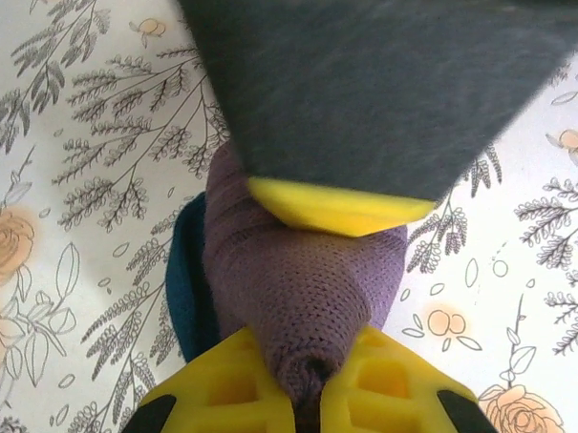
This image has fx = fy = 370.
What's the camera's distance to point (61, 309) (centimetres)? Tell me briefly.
The camera is separated from point (61, 309) by 13.7 cm.
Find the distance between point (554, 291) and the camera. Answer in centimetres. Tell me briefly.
The range from the camera to point (554, 291) is 13.4 cm.
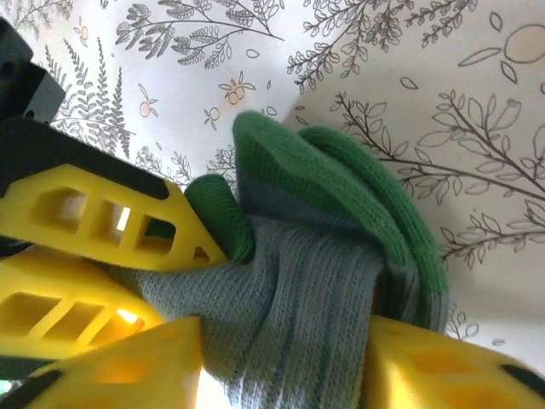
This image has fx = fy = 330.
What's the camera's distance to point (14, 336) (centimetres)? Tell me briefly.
The camera is separated from point (14, 336) by 7.5 cm.
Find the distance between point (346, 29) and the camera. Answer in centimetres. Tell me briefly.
The range from the camera to point (346, 29) is 10.5 cm.
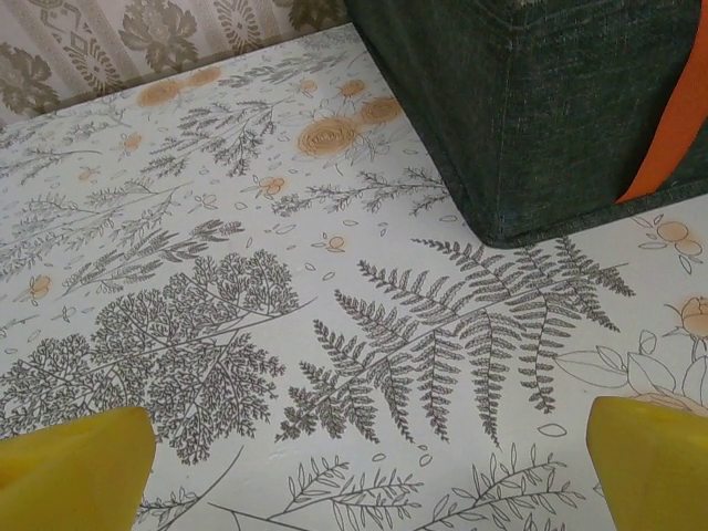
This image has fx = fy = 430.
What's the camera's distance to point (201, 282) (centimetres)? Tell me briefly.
The camera is separated from point (201, 282) by 22.6 cm.
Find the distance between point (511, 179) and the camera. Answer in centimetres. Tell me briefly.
The range from the camera to point (511, 179) is 17.1 cm.
